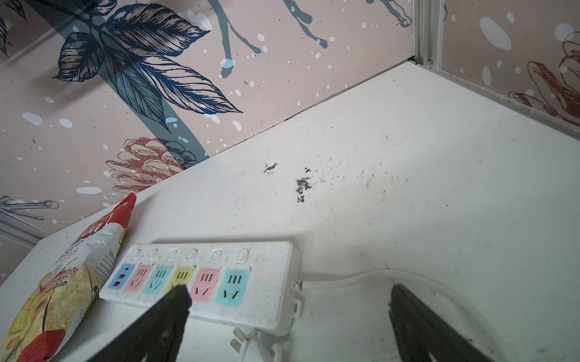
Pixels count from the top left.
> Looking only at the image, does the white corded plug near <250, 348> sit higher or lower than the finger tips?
lower
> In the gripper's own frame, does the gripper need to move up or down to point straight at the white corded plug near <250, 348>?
down
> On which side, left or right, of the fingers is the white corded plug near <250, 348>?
left
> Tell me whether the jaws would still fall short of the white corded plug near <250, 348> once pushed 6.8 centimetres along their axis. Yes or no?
no
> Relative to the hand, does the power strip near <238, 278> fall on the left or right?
left
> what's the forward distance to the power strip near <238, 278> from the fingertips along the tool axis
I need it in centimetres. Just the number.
9.0
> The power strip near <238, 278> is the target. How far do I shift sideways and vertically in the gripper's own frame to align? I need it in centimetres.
left 5.2, then down 10.3
